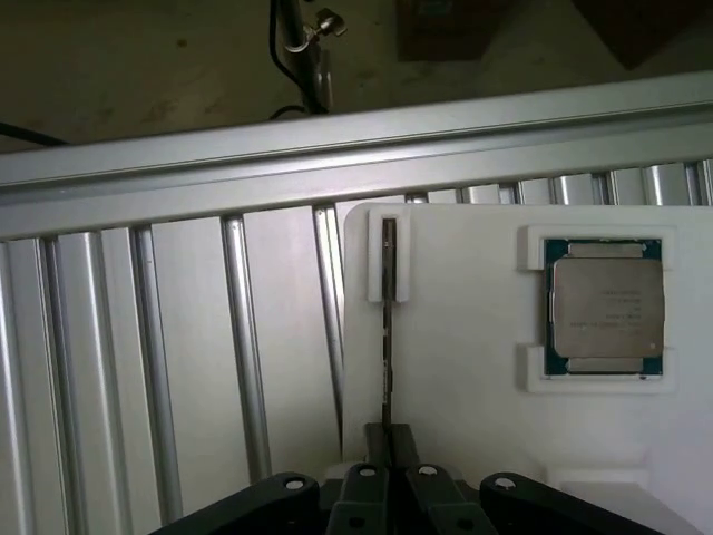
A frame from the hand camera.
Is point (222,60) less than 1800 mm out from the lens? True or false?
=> true
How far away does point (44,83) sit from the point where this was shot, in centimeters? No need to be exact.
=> I'd estimate 107 cm.
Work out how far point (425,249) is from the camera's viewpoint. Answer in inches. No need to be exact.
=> 7 in or so.
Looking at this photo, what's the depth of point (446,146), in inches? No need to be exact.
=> The camera is 7 in from point (446,146).
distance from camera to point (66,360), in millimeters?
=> The camera is 187 mm from point (66,360).
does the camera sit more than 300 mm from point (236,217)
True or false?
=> false
